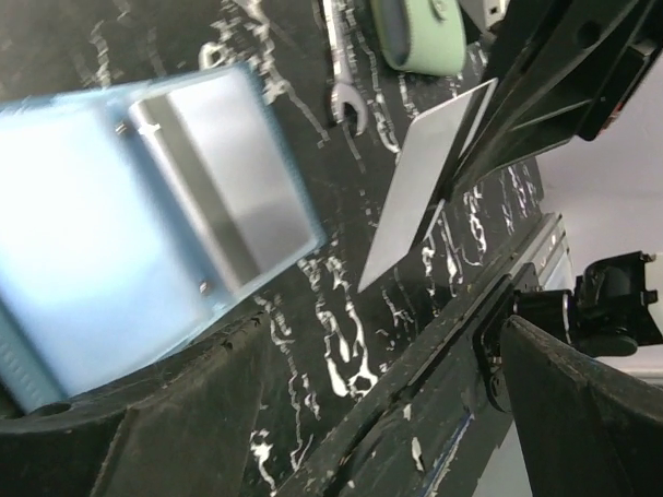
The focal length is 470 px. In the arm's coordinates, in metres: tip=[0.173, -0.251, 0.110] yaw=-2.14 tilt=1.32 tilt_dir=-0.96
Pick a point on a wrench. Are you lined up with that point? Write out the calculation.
Wrench: at (343, 95)
Where the gripper would land if it went straight down: (200, 336)
Error right in the picture ≈ 0.087 m
Error up in the picture ≈ 0.163 m
Picture right, in the arm's axes = (cos(yaw), sin(yaw)) = (cos(-2.14), sin(-2.14)) = (-0.539, -0.842)
Picture up, in the arm's axes = (-sin(yaw), cos(yaw)) = (0.842, -0.539)
Move = error right × picture right + error up × picture up = 0.087 × (-0.539, -0.842) + 0.163 × (0.842, -0.539) = (0.090, -0.161) m
Goal = tip + move = (0.173, -0.251) + (0.090, -0.161) = (0.263, -0.412) m
Distance to move = √(0.090² + (-0.161)²) = 0.184 m
Lined up (within 0.02 m)? 0.184 ≥ 0.02, so no
